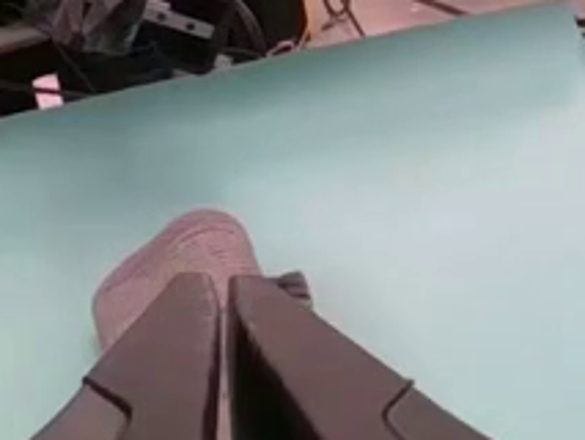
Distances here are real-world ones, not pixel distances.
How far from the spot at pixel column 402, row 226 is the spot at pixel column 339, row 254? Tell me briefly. Just about 4.6 cm.
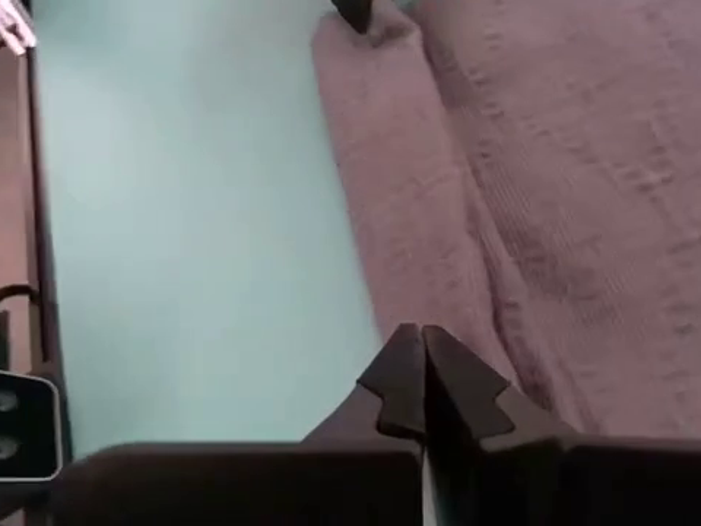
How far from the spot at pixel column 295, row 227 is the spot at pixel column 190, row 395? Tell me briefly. Just about 9.0 cm.
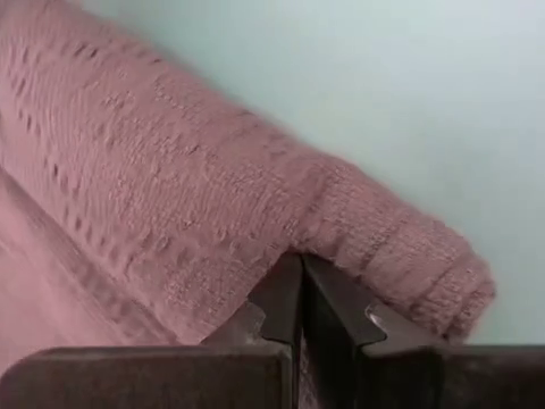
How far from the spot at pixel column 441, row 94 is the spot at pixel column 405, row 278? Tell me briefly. Just about 5.2 cm.
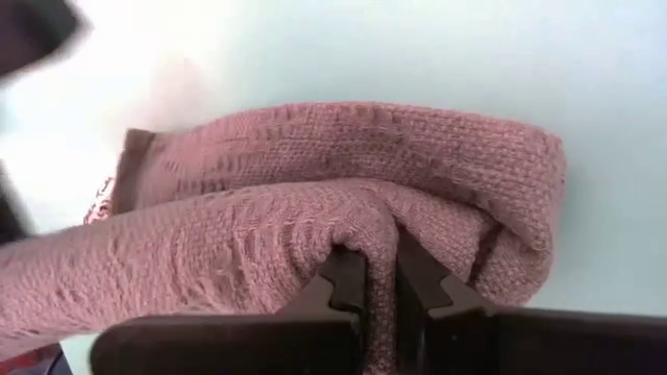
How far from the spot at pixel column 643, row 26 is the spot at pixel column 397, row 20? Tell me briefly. Just about 5.9 cm.
